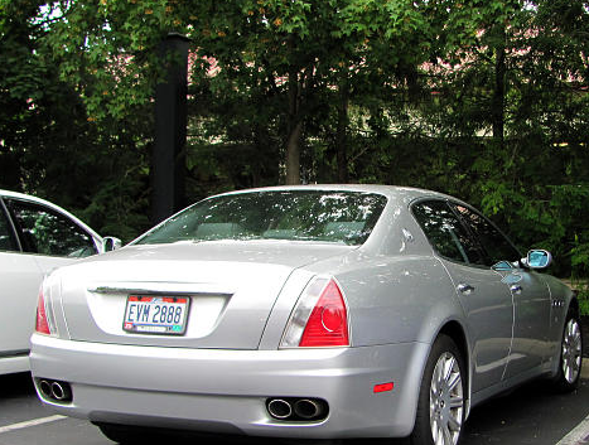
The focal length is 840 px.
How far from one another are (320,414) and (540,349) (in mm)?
2800

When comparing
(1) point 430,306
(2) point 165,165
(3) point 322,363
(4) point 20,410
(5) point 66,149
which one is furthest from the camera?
(5) point 66,149

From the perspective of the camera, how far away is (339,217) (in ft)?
14.8

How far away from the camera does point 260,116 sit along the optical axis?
427 inches

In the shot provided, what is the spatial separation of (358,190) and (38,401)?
3.08m

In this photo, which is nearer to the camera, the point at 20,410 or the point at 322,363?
the point at 322,363

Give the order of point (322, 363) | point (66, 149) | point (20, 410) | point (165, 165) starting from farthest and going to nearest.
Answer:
1. point (66, 149)
2. point (165, 165)
3. point (20, 410)
4. point (322, 363)

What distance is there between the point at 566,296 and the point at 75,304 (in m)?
4.08

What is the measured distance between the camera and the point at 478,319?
4.73 metres

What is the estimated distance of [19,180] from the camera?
15562 mm

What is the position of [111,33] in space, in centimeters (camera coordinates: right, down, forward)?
(-214, -221, 994)

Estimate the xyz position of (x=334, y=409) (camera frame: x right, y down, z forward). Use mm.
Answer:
(170, 787, 3524)

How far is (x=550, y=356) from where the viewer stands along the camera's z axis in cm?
610

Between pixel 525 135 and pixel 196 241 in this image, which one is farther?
pixel 525 135

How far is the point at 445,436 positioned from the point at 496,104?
22.9 feet

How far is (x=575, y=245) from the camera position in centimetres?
963

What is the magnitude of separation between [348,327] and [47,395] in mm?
1553

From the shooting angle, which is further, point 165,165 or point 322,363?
point 165,165

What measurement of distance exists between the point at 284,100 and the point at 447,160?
2228 millimetres

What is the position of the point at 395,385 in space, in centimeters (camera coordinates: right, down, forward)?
(46, 74, 380)

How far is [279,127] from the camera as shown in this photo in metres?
11.6

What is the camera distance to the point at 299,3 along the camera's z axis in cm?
820

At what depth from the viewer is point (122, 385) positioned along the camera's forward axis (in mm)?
3745
